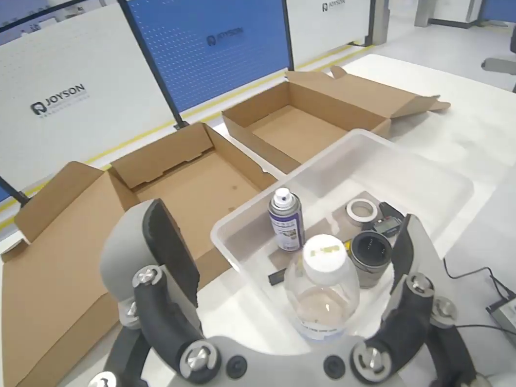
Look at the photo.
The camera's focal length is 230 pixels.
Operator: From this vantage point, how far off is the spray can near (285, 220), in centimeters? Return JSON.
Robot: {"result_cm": 30.1}
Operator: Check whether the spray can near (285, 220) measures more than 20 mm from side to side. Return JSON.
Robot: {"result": true}
